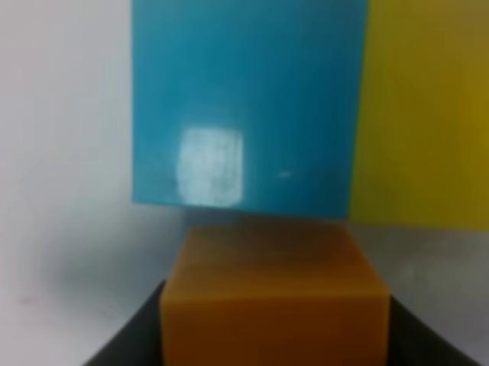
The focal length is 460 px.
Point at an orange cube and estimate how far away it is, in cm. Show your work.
Pixel: (273, 293)
Endpoints: (163, 293), (388, 293)
Apparent span = 388 - 163 = 225 px
Real span ≈ 4.4 cm
Distance = focal length * real span / apparent span = 460 * 4.4 / 225 = 9.0 cm
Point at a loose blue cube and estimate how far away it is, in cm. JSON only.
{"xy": [244, 100], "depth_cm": 8.7}
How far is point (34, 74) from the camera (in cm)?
12.7
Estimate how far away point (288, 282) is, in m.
0.095
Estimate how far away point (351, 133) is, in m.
0.087
